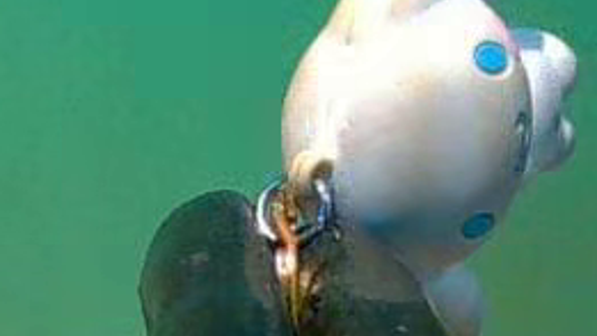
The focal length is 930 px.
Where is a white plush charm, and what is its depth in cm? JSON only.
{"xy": [424, 104], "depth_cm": 9.4}
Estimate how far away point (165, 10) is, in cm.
27.9
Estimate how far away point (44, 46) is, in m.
0.30
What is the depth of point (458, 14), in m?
0.10
